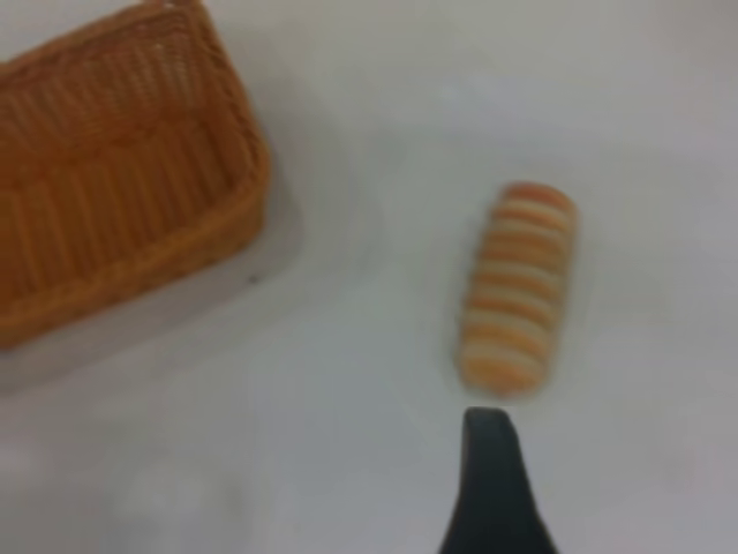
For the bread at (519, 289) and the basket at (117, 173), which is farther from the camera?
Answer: The basket.
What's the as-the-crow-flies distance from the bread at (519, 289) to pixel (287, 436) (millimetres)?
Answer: 178 millimetres.
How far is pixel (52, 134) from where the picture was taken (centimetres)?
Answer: 53 centimetres.
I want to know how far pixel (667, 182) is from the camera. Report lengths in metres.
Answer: 0.51 metres.
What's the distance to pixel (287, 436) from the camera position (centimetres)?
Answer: 46 centimetres.
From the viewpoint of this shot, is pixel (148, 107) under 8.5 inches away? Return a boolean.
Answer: False
